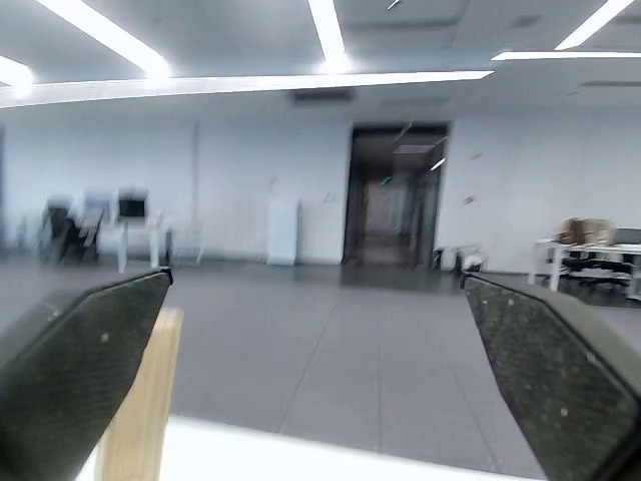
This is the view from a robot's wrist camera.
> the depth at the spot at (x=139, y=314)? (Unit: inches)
around 3 inches
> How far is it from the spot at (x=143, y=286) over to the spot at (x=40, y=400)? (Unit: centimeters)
around 4 centimeters
